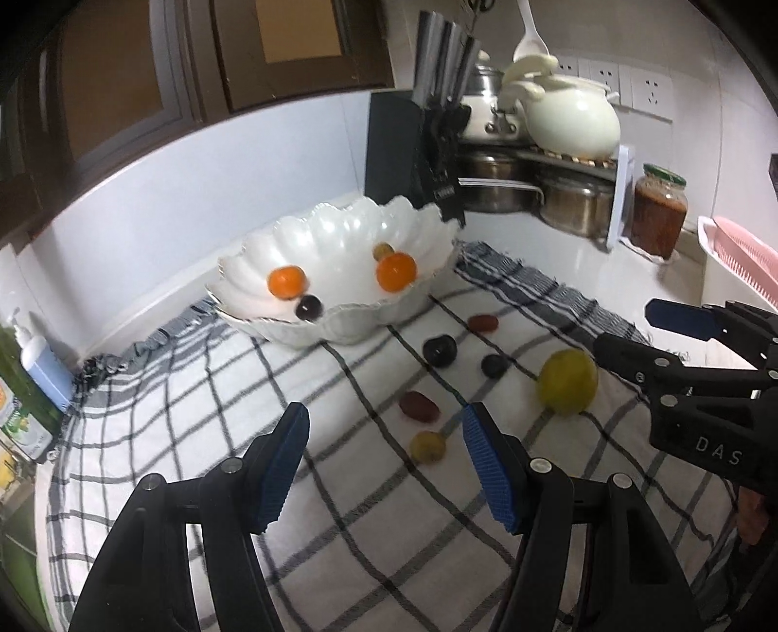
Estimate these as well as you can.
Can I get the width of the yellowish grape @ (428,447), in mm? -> Roughly 24 millimeters
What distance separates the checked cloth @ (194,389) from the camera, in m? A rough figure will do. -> Roughly 0.27 meters
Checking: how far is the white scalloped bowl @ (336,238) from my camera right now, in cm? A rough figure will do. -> Roughly 42 centimeters
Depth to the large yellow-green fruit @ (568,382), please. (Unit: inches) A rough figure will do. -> Roughly 7 inches
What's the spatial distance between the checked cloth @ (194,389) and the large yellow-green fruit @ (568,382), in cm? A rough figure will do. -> Roughly 34 centimeters
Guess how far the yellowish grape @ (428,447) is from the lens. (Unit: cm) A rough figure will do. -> Roughly 18 centimeters
